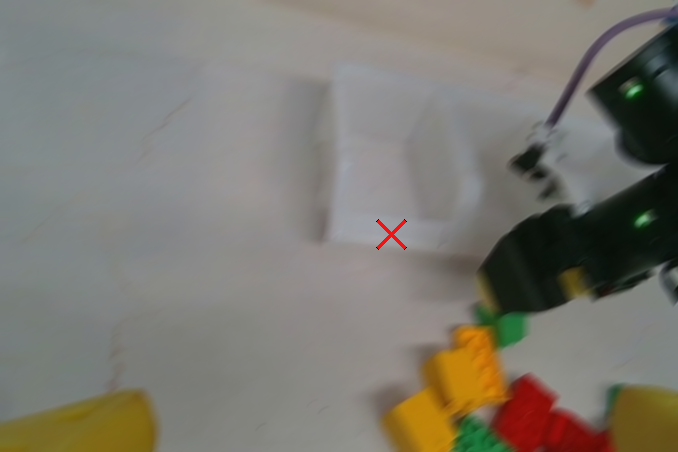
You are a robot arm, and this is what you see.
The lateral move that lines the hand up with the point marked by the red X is 1 cm to the right.
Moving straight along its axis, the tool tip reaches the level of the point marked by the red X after 29 cm.
